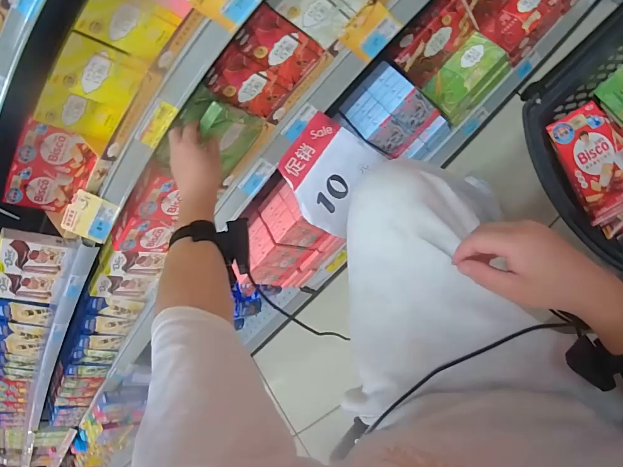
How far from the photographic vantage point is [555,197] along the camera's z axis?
486mm

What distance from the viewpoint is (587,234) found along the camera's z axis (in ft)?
1.47

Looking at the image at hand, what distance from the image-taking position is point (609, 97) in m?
0.50

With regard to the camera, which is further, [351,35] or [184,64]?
[351,35]

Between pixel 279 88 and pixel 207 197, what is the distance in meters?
0.25

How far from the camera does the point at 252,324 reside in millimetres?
1236

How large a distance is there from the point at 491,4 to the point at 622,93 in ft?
1.28

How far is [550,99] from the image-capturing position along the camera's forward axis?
501mm

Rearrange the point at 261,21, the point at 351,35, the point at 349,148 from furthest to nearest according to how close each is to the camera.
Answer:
the point at 349,148, the point at 351,35, the point at 261,21

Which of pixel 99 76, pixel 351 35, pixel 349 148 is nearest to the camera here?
pixel 99 76

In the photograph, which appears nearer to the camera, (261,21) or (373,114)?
(261,21)

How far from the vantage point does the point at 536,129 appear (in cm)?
51.1

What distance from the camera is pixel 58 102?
48.8cm

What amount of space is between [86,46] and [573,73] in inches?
29.27

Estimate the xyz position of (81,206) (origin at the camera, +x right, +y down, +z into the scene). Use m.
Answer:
(-0.420, -0.043, 0.615)

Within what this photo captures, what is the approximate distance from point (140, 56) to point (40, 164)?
289mm

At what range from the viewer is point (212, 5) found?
1.513 ft

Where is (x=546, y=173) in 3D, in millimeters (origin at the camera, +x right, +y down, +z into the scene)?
(352, -87, 501)

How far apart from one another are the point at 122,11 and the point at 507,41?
2.557ft

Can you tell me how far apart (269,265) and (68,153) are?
1.767ft

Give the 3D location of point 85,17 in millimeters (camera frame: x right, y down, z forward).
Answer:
(-323, -289, 409)

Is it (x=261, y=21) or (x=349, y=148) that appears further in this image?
(x=349, y=148)

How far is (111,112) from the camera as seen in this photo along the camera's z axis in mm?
567
